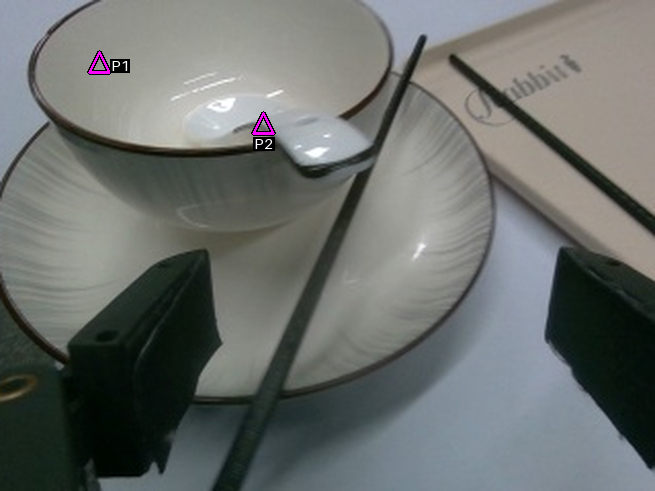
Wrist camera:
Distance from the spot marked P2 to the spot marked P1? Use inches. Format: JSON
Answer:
{"estimate_in": 3.5}
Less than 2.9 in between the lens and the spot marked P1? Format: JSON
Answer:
{"estimate": false}
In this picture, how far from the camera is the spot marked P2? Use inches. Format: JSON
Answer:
{"estimate_in": 4.6}
